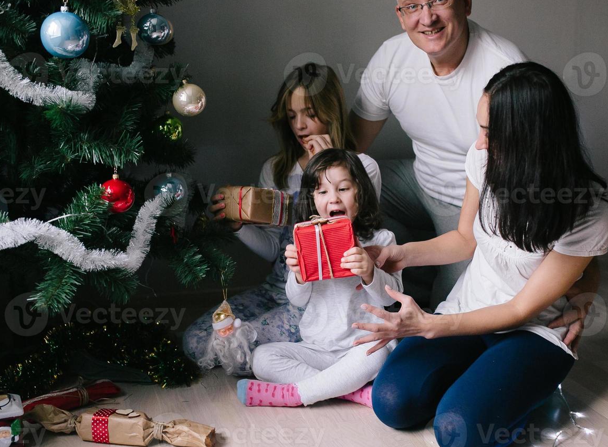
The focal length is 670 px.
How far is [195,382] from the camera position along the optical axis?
76.1 inches

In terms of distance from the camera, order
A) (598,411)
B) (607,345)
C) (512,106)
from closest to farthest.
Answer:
(512,106), (598,411), (607,345)

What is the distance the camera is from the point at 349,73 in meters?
2.51

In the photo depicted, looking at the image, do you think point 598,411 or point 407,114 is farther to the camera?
point 407,114

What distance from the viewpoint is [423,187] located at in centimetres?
237

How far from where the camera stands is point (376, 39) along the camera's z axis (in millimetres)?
2502

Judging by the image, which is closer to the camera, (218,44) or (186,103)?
(186,103)

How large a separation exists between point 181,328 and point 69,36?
1131 millimetres

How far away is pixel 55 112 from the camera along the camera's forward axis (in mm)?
1501

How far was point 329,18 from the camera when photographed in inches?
95.7

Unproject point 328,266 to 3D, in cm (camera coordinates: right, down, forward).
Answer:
(6, 11, 168)

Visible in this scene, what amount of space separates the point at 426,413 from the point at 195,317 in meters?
1.00

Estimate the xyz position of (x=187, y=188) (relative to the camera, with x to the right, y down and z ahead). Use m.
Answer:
(-0.32, -0.10, 1.84)

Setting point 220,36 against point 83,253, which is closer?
point 83,253

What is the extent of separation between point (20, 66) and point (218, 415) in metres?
0.98

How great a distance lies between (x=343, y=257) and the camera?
65.3 inches

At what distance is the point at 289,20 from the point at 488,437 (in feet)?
5.14

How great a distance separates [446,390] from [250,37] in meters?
1.39

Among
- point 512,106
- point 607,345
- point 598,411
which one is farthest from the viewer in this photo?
point 607,345

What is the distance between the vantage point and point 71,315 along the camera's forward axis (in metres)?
2.14

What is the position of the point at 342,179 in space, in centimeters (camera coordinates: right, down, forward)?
(11, -12, 183)

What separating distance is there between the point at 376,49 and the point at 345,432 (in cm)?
146

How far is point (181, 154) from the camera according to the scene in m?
1.82
